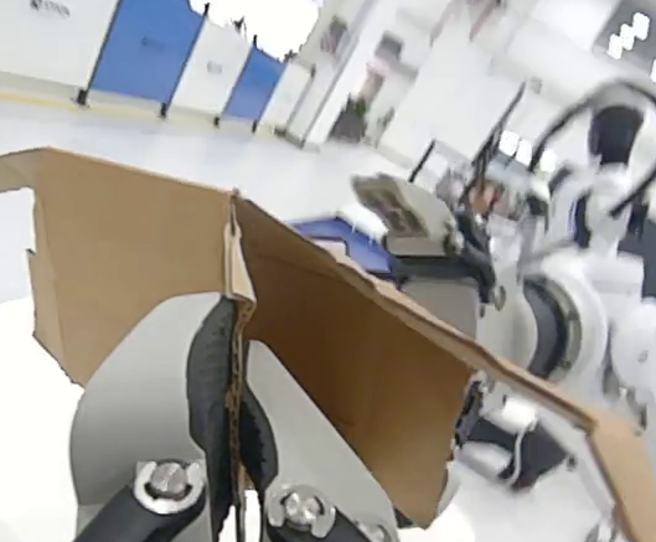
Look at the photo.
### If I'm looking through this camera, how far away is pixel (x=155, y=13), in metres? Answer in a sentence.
Relative to the camera, pixel (x=155, y=13) sits at a depth of 4.55 metres.

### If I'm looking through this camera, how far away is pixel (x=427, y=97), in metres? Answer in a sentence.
Relative to the camera, pixel (x=427, y=97) sits at a depth of 8.13 metres.

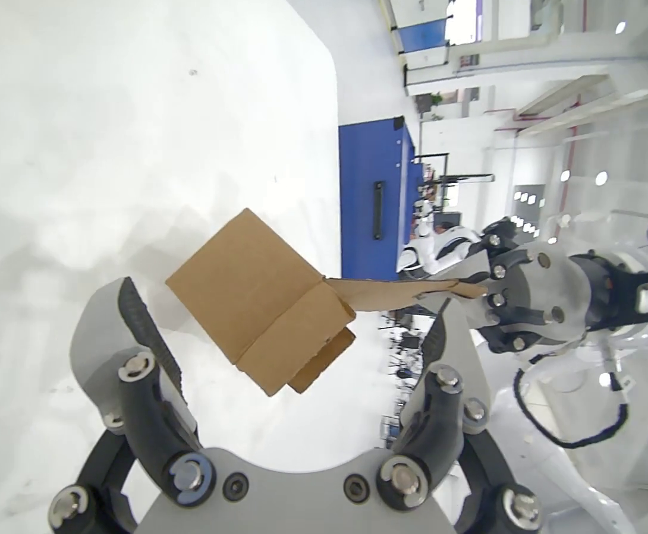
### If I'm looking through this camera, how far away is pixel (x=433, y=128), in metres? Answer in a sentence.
Relative to the camera, pixel (x=433, y=128) sits at a depth of 7.14 metres.

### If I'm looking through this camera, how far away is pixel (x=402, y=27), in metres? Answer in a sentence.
Relative to the camera, pixel (x=402, y=27) sits at a depth of 4.76 metres.

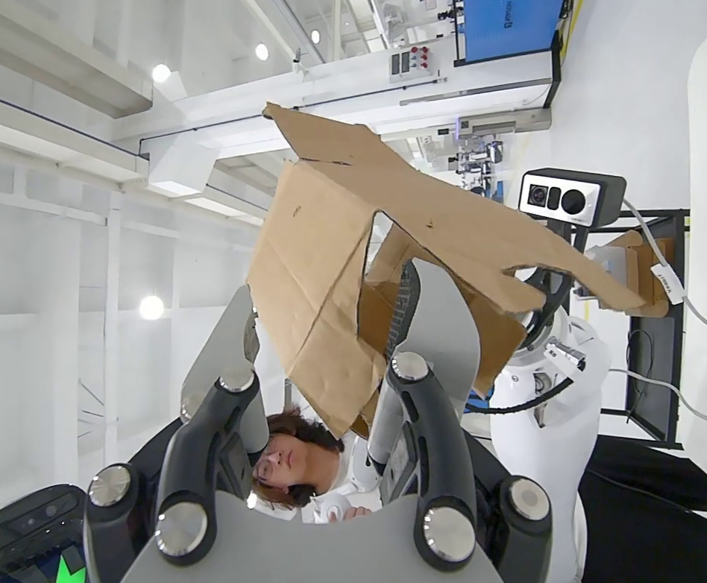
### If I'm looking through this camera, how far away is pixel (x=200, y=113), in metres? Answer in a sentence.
Relative to the camera, pixel (x=200, y=113) sits at a depth of 3.92 metres.

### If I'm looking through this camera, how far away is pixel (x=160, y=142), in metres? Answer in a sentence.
Relative to the camera, pixel (x=160, y=142) sits at a depth of 3.93 metres.

